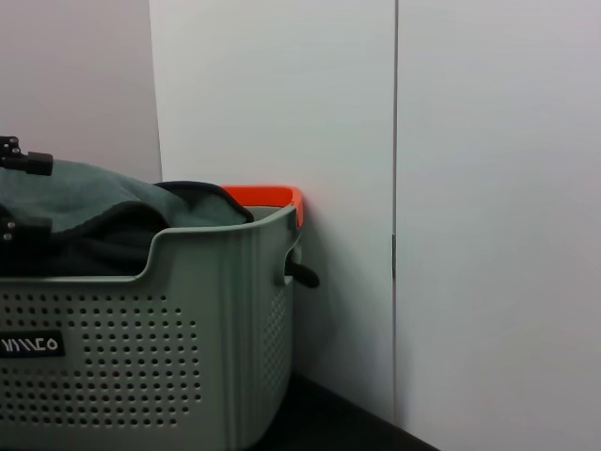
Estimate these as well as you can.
Of the pair the point at (x=42, y=119) and the point at (x=564, y=200), the one farther out is the point at (x=42, y=119).
Measured from the camera, the point at (x=359, y=138) is 55 cm away.
From the viewpoint of this photo, the point at (x=304, y=413) is 54 cm away.
The image puts the point at (x=282, y=216) at a depth of 47 cm.
The estimated distance from the point at (x=359, y=138) to the point at (x=282, y=216) is 14 cm.
The range from the camera to the point at (x=492, y=168) is 46 cm.
The distance separating the point at (x=564, y=200) and the point at (x=304, y=413) is roughly 30 cm.
The image puts the point at (x=197, y=347) at a depth of 44 cm.
